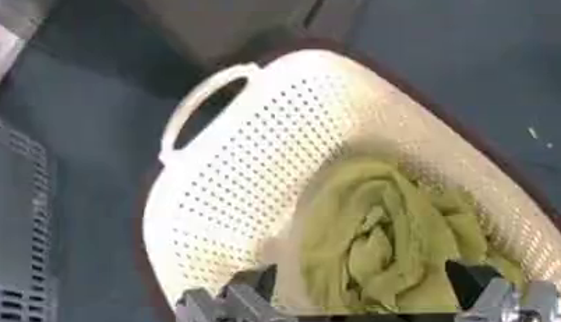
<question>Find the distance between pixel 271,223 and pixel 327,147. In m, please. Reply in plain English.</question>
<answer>Straight-line distance, pixel 271,223 to pixel 327,147: 0.128 metres.</answer>
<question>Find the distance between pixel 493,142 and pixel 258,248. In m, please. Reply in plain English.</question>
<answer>Straight-line distance, pixel 493,142 to pixel 258,248: 0.363 metres.</answer>
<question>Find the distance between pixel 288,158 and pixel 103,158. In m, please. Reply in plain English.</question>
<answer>Straight-line distance, pixel 288,158 to pixel 103,158: 0.436 metres.</answer>
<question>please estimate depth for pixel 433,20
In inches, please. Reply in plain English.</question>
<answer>The estimated depth of pixel 433,20 from the camera is 29.8 inches.</answer>
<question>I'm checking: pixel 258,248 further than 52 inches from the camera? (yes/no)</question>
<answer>no</answer>
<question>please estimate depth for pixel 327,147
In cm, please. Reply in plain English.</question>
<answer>The depth of pixel 327,147 is 62.2 centimetres.</answer>
